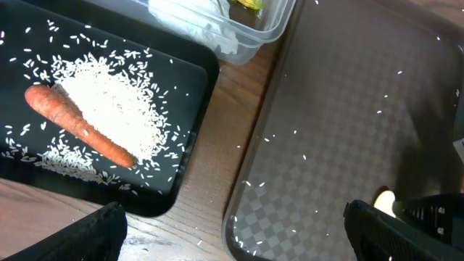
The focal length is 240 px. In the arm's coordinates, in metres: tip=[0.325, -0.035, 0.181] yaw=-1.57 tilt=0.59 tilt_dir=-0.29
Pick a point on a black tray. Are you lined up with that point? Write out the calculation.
Black tray: at (191, 73)
Where the gripper would land: (202, 175)
Offset right in the image ≈ -0.017 m
Offset up in the image ≈ 0.122 m
Image right, in the arm's axes = (cos(yaw), sin(yaw)) = (cos(-1.57), sin(-1.57)) = (0.001, -1.000)
Image up, in the arm's axes = (-sin(yaw), cos(yaw)) = (1.000, 0.001)
Move = offset right × image right + offset up × image up = -0.017 × (0.001, -1.000) + 0.122 × (1.000, 0.001) = (0.122, 0.017) m
Goal = tip + move = (0.325, -0.035) + (0.122, 0.017) = (0.447, -0.018) m
Length of the move = √(0.122² + 0.017²) = 0.123 m
Lined up (within 0.02 m)? 0.123 ≥ 0.02, so no
